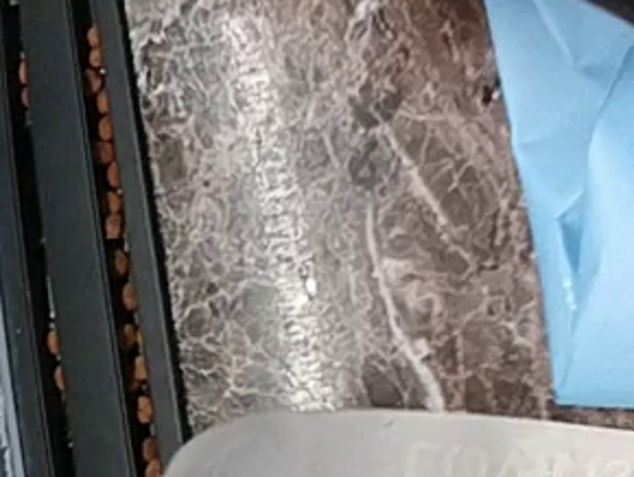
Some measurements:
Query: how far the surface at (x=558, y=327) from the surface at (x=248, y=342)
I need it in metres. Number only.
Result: 0.081
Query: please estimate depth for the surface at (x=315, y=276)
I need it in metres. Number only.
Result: 0.196
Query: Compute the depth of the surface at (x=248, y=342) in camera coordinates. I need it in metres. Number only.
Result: 0.199
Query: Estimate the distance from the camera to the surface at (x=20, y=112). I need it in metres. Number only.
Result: 0.232
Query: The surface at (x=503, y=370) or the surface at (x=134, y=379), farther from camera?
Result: surface at (x=134, y=379)
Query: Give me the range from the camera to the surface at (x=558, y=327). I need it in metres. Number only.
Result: 0.171
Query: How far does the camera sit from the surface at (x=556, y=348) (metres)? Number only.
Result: 0.170
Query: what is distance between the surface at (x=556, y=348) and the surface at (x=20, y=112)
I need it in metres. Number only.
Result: 0.179
